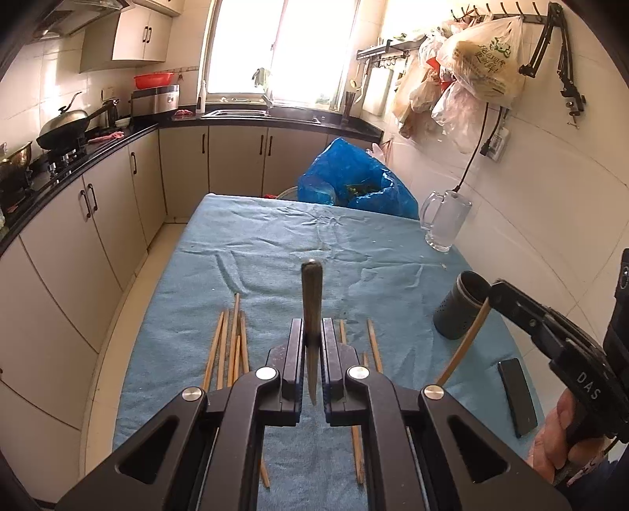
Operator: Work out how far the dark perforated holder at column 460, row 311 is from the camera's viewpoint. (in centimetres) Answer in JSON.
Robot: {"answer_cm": 33.0}
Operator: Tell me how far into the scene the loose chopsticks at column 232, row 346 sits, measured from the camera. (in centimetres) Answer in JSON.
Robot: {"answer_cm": 29.1}
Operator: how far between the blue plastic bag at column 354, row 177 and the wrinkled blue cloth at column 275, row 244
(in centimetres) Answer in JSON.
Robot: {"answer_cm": 55.0}
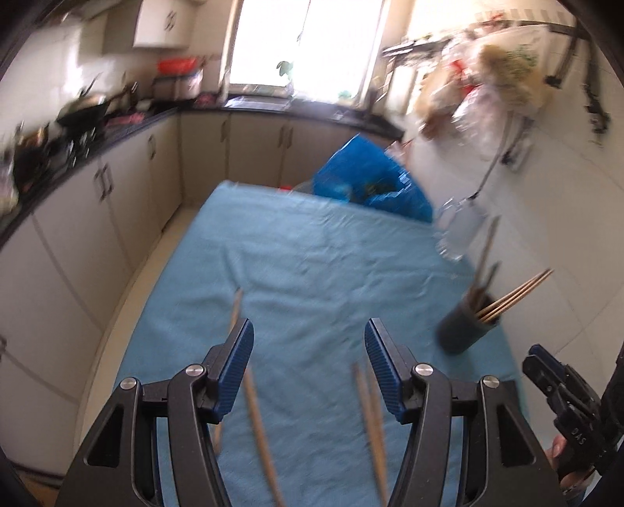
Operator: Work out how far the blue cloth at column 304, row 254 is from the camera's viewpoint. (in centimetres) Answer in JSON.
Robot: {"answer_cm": 45.3}
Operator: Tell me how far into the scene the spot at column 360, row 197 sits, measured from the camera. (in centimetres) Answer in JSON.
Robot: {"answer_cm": 88.4}
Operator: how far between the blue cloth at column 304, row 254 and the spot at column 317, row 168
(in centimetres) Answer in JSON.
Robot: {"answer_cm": 117.8}
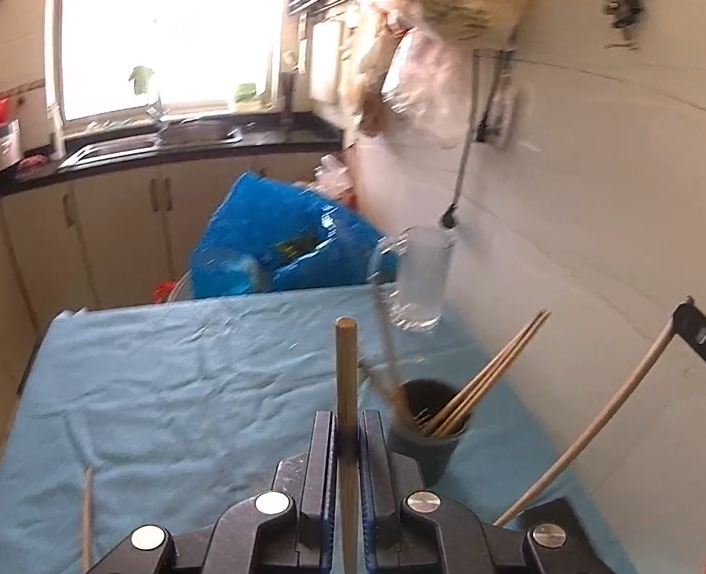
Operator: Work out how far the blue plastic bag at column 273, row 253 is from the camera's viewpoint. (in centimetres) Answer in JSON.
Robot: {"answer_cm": 96.4}
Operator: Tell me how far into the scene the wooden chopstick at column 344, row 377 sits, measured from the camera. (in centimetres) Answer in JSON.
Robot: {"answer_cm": 11.0}
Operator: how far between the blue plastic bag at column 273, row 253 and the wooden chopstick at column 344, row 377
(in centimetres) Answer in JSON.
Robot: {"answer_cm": 88.1}
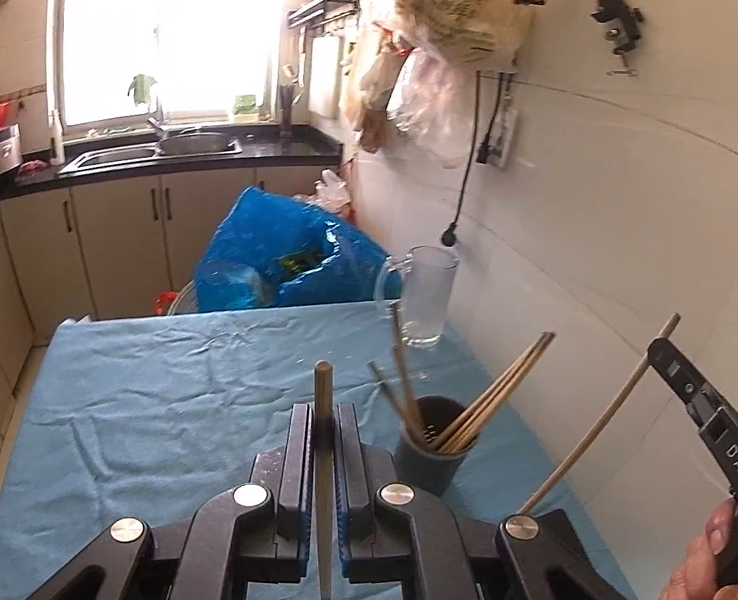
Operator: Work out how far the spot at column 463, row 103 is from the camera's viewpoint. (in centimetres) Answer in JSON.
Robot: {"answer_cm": 72.7}
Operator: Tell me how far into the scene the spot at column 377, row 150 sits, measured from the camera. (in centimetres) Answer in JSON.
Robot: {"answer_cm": 117.0}
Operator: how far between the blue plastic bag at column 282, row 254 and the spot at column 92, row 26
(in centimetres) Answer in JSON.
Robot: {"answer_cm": 173.2}
